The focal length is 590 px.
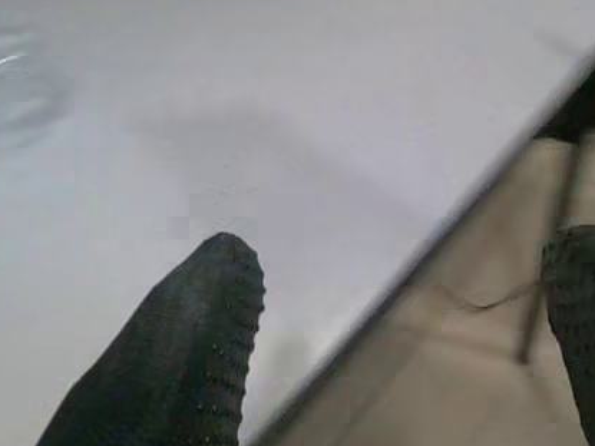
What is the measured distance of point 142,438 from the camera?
62 mm

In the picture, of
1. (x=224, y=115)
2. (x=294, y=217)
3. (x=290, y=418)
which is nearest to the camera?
(x=290, y=418)

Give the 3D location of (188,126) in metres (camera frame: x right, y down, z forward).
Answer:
(-0.062, -0.055, 0.341)

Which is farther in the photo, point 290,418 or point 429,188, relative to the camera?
point 429,188

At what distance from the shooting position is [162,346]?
0.072 metres

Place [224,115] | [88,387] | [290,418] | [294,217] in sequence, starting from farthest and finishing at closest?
[224,115] → [294,217] → [290,418] → [88,387]

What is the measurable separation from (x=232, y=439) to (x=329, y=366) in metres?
0.132

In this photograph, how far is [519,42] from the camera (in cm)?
39.8

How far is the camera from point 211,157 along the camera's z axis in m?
0.315

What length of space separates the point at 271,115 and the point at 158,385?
28.8 centimetres

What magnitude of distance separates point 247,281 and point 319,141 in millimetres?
231

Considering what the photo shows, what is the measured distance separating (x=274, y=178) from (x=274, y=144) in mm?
32

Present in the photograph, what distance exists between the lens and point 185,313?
7.7cm

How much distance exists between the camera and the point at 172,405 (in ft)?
0.213

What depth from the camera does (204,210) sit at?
0.922ft

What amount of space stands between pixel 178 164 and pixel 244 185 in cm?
4.3

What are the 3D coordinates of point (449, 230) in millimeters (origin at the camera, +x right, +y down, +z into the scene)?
(70, 3, 264)

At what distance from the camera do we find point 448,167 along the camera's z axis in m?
0.292

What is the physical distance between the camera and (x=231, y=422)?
83 millimetres

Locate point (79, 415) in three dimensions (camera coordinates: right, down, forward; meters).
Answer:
(-0.023, 0.020, 0.065)

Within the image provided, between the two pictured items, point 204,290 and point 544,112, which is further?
point 544,112

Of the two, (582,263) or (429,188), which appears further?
(429,188)
